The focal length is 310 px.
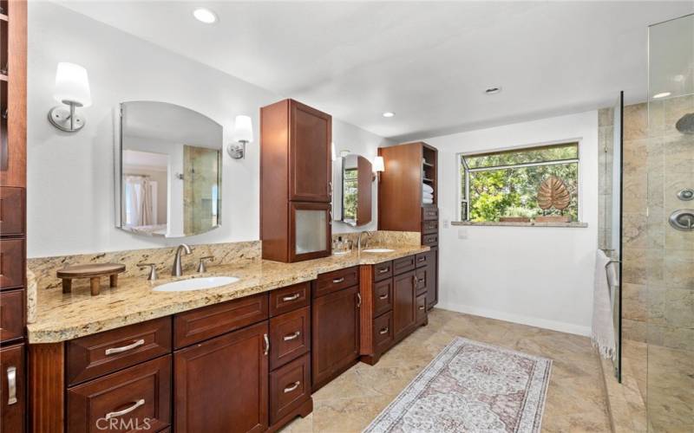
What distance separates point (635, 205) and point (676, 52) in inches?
72.1

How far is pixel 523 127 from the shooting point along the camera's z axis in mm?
3557

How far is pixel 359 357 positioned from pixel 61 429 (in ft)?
6.48

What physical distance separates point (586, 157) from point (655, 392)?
2330 millimetres

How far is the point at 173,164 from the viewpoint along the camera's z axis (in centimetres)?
204

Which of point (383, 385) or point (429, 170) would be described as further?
point (429, 170)

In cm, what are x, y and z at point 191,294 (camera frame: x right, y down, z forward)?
(-72, 36, 142)

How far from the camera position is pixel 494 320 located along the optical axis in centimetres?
366

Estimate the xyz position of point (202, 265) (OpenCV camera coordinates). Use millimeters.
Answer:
(-934, 317, 1987)

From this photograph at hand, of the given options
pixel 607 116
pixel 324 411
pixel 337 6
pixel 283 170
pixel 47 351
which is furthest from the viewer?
pixel 607 116

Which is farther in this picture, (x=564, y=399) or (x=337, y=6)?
(x=564, y=399)

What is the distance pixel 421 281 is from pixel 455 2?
2.60m

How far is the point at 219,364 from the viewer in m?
1.45

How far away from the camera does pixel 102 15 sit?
1.67 meters

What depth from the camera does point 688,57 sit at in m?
1.60

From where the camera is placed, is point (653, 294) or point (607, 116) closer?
point (653, 294)

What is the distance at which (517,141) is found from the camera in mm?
3586

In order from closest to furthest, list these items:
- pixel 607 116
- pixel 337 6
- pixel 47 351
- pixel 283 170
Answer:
pixel 47 351 < pixel 337 6 < pixel 283 170 < pixel 607 116

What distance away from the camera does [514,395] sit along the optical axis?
215 centimetres

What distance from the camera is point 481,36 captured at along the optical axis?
73.6 inches

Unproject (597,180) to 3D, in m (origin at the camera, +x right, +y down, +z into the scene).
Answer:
(2.58, -0.37, 3.16)

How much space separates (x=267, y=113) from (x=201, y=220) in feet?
3.31

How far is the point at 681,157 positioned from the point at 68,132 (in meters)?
3.28
